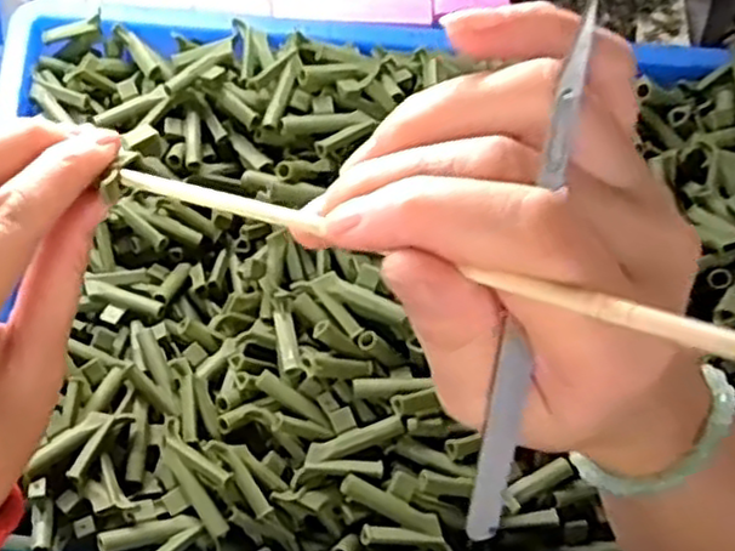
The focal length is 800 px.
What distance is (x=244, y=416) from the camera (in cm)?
43.0

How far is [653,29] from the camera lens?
0.711 m

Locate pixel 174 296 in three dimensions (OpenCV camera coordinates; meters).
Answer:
(-0.122, 0.013, 0.485)

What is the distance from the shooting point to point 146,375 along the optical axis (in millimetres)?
431

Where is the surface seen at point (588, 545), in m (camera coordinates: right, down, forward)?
(0.108, 0.142, 0.443)

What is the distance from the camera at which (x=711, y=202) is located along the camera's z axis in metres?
0.523

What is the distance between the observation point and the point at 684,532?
1.064 feet

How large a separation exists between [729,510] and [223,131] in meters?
0.348

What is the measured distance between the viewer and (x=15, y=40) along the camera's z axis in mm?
505

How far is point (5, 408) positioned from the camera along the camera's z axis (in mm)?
222

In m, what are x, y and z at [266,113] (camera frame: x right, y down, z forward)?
(-0.067, -0.099, 0.505)

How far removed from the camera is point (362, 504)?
0.417 metres

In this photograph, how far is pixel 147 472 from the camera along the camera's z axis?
16.62 inches
